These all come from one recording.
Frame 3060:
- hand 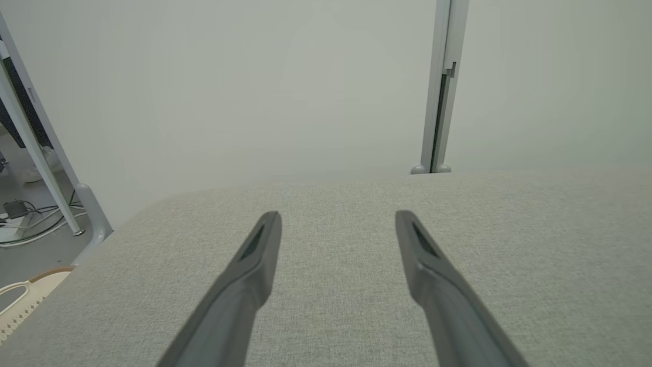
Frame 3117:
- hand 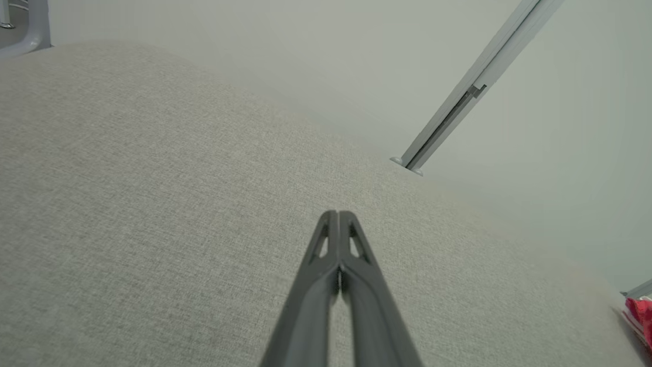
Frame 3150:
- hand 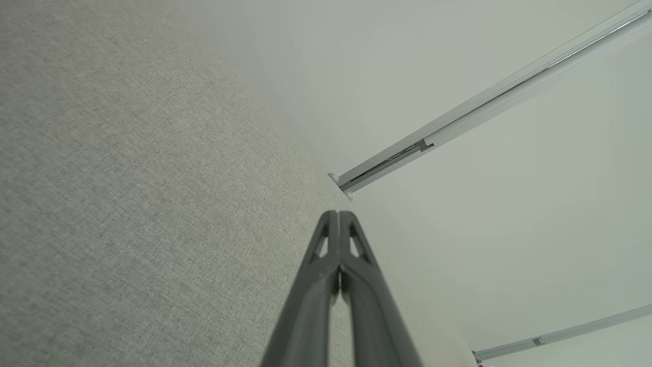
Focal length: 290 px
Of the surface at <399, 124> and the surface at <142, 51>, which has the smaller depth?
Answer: The surface at <142, 51>
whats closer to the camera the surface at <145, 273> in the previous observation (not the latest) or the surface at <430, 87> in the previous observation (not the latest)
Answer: The surface at <145, 273> in the previous observation (not the latest)
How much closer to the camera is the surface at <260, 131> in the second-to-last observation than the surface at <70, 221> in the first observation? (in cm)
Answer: 69.4 cm
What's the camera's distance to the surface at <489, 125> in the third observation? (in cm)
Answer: 68.4 cm
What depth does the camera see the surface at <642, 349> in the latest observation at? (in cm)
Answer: 98.6 cm
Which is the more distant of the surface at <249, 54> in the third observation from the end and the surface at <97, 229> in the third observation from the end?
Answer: The surface at <97, 229> in the third observation from the end
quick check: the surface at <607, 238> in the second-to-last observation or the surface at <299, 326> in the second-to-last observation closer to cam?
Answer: The surface at <299, 326> in the second-to-last observation
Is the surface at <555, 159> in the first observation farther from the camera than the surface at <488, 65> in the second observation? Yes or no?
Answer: Yes
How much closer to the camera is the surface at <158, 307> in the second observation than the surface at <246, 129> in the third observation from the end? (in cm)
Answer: 60.7 cm
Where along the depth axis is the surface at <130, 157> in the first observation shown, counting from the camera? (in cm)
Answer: 81.0 cm
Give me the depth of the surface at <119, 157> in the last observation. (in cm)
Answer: 18.8 cm
